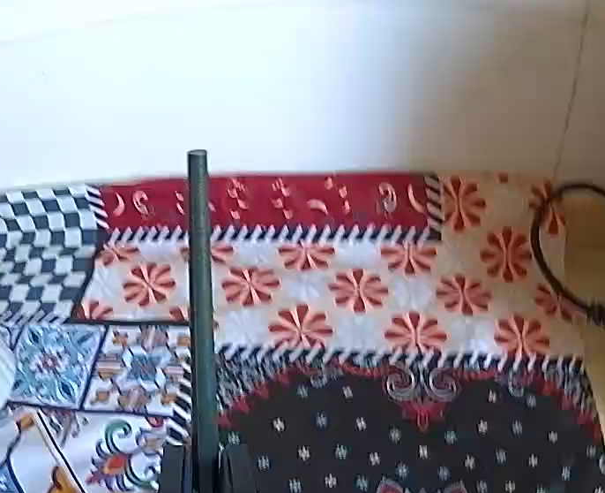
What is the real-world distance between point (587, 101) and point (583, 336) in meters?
0.155

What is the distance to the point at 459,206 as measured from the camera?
0.373 metres

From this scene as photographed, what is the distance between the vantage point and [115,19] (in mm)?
313

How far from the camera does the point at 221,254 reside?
1.291ft

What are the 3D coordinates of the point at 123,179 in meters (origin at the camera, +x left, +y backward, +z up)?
(0.133, -0.395, 0.053)

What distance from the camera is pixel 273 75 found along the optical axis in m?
0.339

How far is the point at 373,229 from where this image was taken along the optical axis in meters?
0.385

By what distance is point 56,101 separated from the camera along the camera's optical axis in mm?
352

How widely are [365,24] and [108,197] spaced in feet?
0.742

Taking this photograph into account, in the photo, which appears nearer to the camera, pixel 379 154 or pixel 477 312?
pixel 477 312

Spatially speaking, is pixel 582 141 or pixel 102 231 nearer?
pixel 582 141

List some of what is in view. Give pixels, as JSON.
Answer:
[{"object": "dark green chopstick", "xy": [200, 312]}]

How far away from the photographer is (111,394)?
30.9cm

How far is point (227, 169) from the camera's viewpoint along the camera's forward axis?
15.32 inches

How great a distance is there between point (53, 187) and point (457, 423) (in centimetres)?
33.4

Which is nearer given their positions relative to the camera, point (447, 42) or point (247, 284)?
point (447, 42)

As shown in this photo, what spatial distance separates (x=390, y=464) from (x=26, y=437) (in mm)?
216

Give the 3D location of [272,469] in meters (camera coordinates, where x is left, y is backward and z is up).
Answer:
(0.014, -0.272, -0.117)
